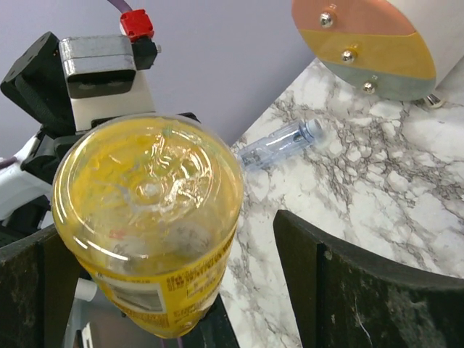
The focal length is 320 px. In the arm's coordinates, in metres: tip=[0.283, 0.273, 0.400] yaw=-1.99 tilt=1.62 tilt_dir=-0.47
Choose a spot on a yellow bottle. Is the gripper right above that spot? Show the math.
Yellow bottle: pixel (148, 183)
Spot straight below the gripper: (180, 214)
Gap right in the image ≈ 0.022 m (measured in the arm's xy plane; from this camera angle, the point appears left of the landing spot)
Gap up in the image ≈ -0.017 m (measured in the arm's xy plane; from this camera angle, the point appears above the landing spot)
Image right, in the arm's axes = (cos(yaw), sin(yaw)) = (cos(-1.99), sin(-1.99)) = (-0.407, -0.913)
Image up, in the arm's axes = (-sin(yaw), cos(yaw)) = (0.913, -0.407)
Move = gap right · image right + gap up · image up = 0.022 · (-0.407, -0.913) + (-0.017) · (0.913, -0.407) = (-0.024, -0.013) m
Target = tip + move = (0.283, 0.273) + (-0.024, -0.013) = (0.259, 0.260) m
Length of the move = √((-0.024)² + (-0.013)²) = 0.027 m
Lined up (within 0.02 m)? 0.027 ≥ 0.02, so no
